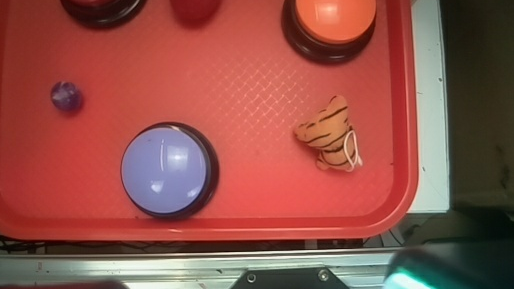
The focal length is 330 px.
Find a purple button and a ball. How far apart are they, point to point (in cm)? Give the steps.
Purple button: pixel (165, 169), depth: about 26.2 cm
Ball: pixel (66, 95), depth: about 27.4 cm
Gap across the image: about 11.1 cm
Depth gap = 27.4 - 26.2 = 1.2 cm
Distance = sqrt(gap across the image^2 + depth gap^2) = sqrt(11.1^2 + 1.2^2) = 11.2 cm
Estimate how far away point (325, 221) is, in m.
0.293
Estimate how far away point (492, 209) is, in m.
0.299
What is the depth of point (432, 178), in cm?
30.4
